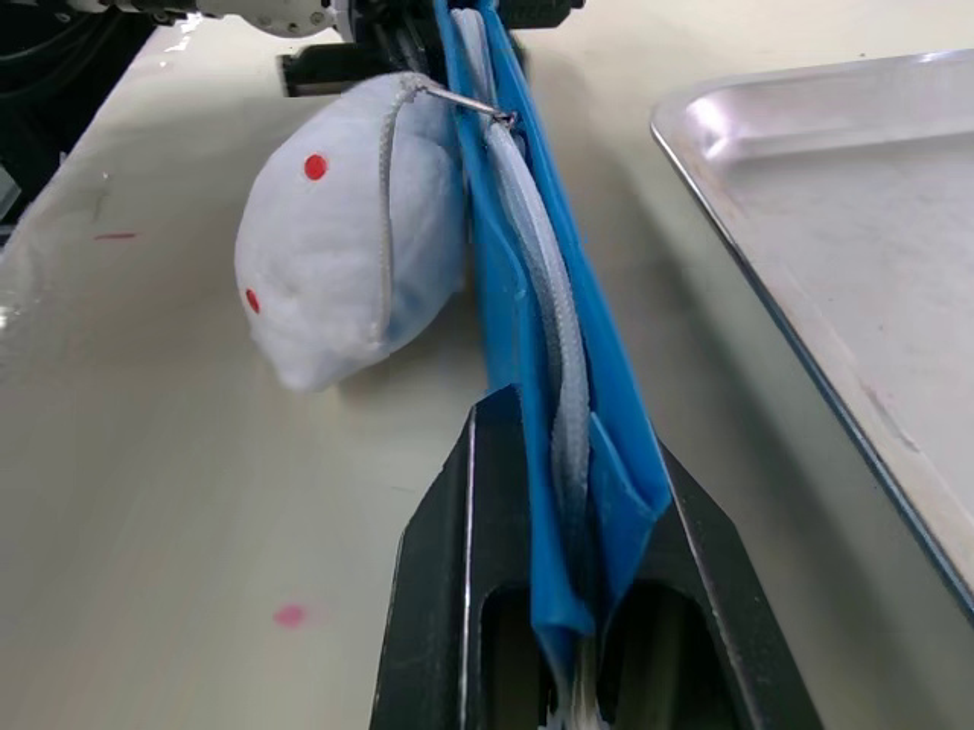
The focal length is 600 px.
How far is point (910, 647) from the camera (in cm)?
11.7
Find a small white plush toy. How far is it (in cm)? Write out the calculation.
Position in the image: (315, 274)
Edge pixels: (292, 135), (421, 329)
Size in the image = √((421 - 292)² + (329 - 135)²) = 233 px
True size ≈ 5.7 cm
Depth = focal length · true size / size in the image = 600 · 5.7 / 233 = 14.7 cm
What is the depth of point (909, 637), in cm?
11.8
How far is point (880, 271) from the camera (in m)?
0.20
